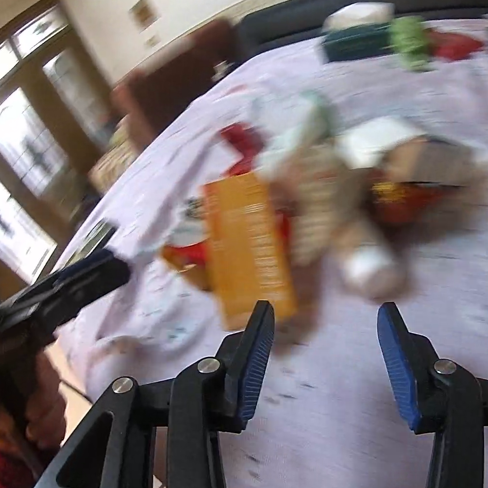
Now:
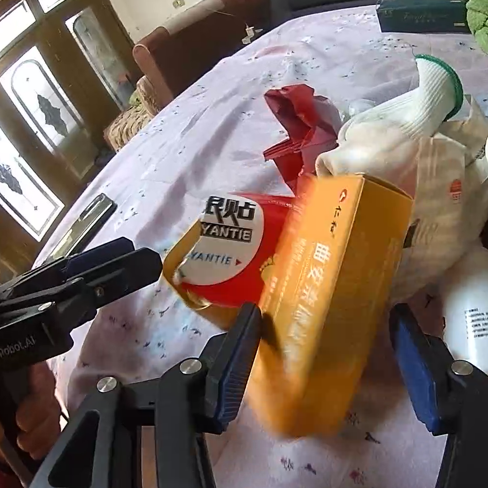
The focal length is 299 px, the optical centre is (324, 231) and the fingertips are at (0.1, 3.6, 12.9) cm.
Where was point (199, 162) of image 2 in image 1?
[182, 186]
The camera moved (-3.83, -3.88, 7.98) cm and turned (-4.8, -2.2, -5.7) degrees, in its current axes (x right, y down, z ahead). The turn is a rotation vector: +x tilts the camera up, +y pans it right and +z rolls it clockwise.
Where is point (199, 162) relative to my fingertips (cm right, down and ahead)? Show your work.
Match in image 1: (182, 186)
Lens distortion: too large to triangulate
Estimated depth ≈ 28.7 cm
Right of the camera ≈ -13.0 cm
Down from the camera ≈ -7.3 cm
Offset = (right, down, depth) - fingertips = (-13.0, -7.3, 28.7) - (0.1, 3.6, 12.9) = (-13.1, -10.9, 15.8) cm
Between the fingers? no
